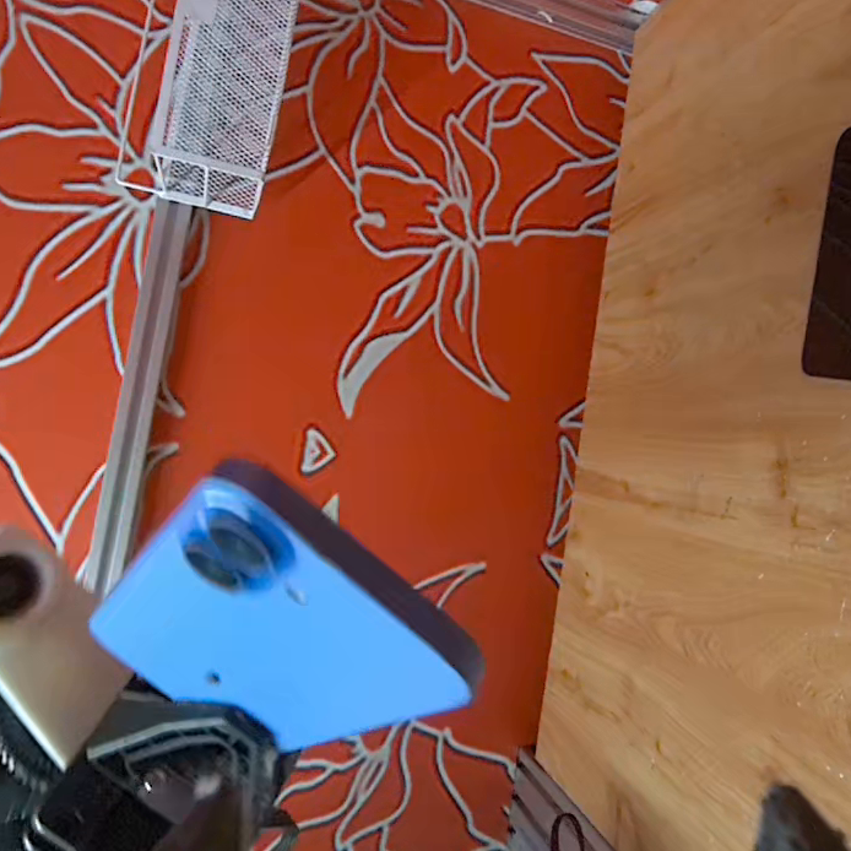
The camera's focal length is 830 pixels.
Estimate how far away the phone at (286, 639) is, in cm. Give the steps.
True size ~ 7.2 cm
Endpoints: (154, 532), (389, 724)
Size in pixels = sqrt((389 - 154)**2 + (724 - 532)**2) = 303 px
Distance from the camera = focal length * true size / size in pixels = 830 * 7.2 / 303 = 19.7 cm
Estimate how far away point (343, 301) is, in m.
0.820
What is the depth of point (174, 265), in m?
0.756
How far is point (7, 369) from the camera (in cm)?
72.2
